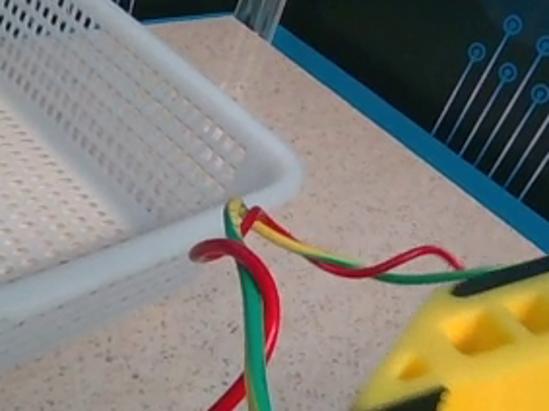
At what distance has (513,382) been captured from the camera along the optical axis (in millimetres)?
121

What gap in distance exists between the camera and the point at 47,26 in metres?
0.530

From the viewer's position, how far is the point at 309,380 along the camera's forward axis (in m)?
0.445

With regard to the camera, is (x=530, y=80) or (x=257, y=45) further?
(x=257, y=45)

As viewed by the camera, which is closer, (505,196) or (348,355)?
(348,355)

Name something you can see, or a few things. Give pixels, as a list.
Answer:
- yellow-green cable [262, 365]

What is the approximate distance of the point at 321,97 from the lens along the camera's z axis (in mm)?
740

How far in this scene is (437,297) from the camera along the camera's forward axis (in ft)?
0.453

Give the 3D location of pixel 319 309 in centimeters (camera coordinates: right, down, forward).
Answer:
(2.9, 6.8, 49.8)

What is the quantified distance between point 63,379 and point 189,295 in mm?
103

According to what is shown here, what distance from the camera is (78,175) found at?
1.688ft

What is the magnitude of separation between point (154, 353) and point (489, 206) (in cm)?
41.0

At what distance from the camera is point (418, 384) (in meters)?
0.118

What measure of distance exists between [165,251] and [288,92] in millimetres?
409

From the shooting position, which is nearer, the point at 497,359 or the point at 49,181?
the point at 497,359

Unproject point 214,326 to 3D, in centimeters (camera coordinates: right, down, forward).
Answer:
(-3.6, 7.3, 45.6)

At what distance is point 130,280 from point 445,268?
11.24 inches

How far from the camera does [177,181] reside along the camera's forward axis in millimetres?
472
